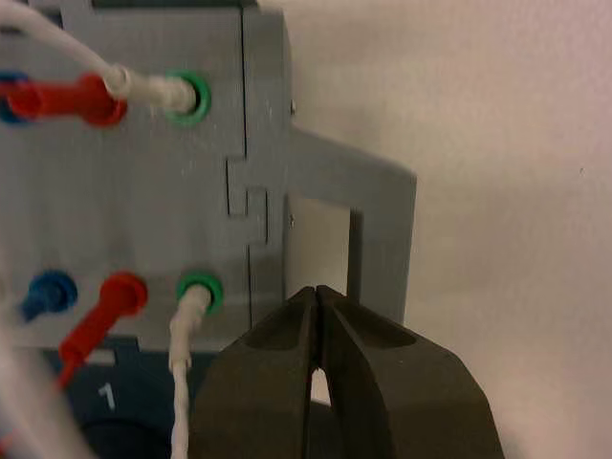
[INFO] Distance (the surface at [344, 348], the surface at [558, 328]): 7.4 in
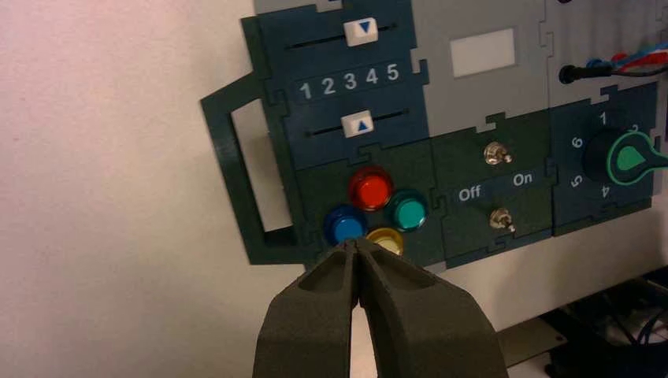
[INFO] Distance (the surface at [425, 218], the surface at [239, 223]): 5.3 in
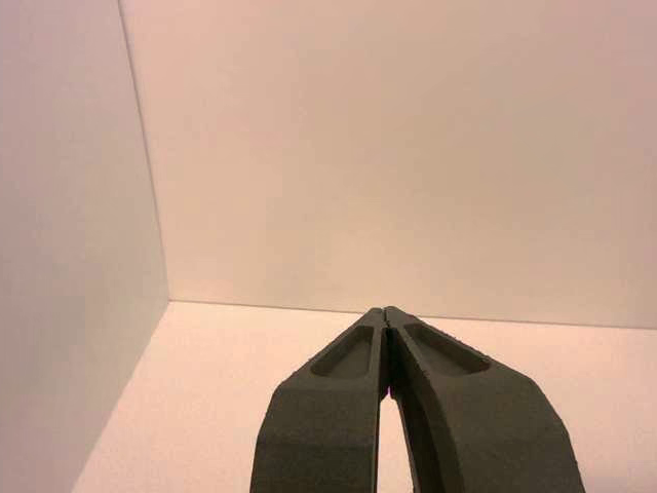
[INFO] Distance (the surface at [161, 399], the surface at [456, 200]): 16.4 in
